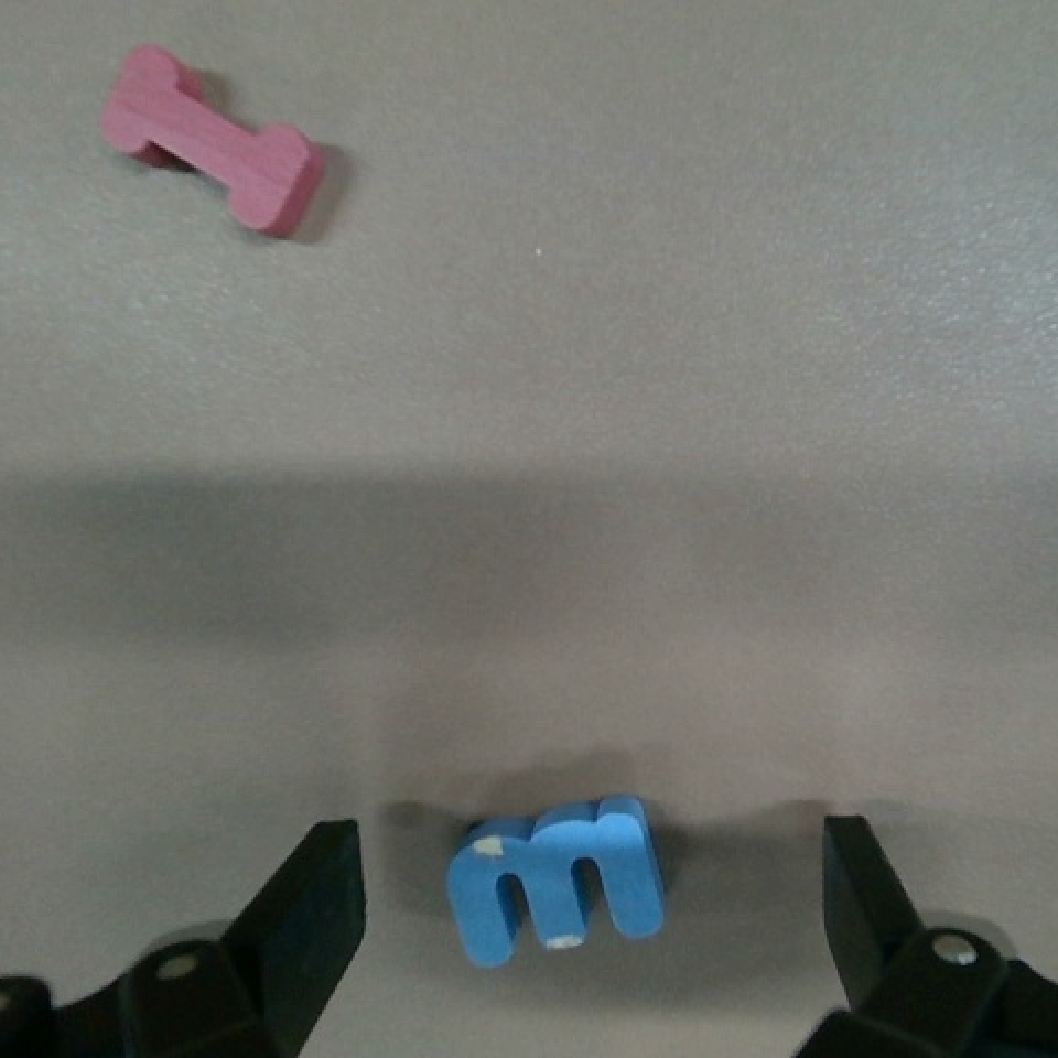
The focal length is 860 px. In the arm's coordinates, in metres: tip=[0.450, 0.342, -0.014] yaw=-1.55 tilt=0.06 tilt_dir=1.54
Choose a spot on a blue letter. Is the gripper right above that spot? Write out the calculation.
Blue letter: pixel (558, 873)
Where the gripper would land: (592, 843)
Gap right in the image ≈ -0.004 m
Gap up in the image ≈ 0.002 m
Image right, in the arm's axes = (cos(yaw), sin(yaw)) = (cos(-1.55), sin(-1.55)) = (0.021, -1.000)
Image up, in the arm's axes = (-sin(yaw), cos(yaw)) = (1.000, 0.021)
Move = gap right · image right + gap up · image up = -0.004 · (0.021, -1.000) + 0.002 · (1.000, 0.021) = (0.002, 0.004) m
Target = tip + move = (0.450, 0.342) + (0.002, 0.004) = (0.452, 0.346) m
Distance to move = √(0.002² + 0.004²) = 0.004 m
Lined up (within 0.02 m)? 0.004 < 0.02, so yes
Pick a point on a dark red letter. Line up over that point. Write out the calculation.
Dark red letter: pixel (212, 139)
Where the gripper would land: (592, 843)
Gap right in the image ≈ -0.056 m
Gap up in the image ≈ 0.125 m
Image right, in the arm's axes = (cos(yaw), sin(yaw)) = (cos(-1.55), sin(-1.55)) = (0.021, -1.000)
Image up, in the arm's axes = (-sin(yaw), cos(yaw)) = (1.000, 0.021)
Move = gap right · image right + gap up · image up = -0.056 · (0.021, -1.000) + 0.125 · (1.000, 0.021) = (0.124, 0.059) m
Target = tip + move = (0.450, 0.342) + (0.124, 0.059) = (0.574, 0.401) m
Distance to move = √(0.124² + 0.059²) = 0.137 m
Already lined up (within 0.02 m)? 0.137 ≥ 0.02, so no
